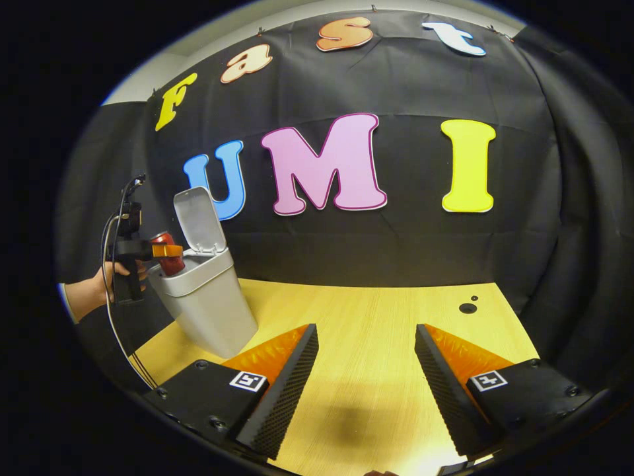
Question: Can you measure the desktop @ column 370, row 311 to the point at column 308, row 164? (in millimetres)
Answer: 531mm

Question: Answer this for the image: the point at column 308, row 164 closer to the camera than the point at column 292, row 219? True or false?
Answer: true

Question: How much more remote from the camera is the point at column 401, row 303 than the bin @ column 205, row 303? (in millimetres)
Answer: 147mm

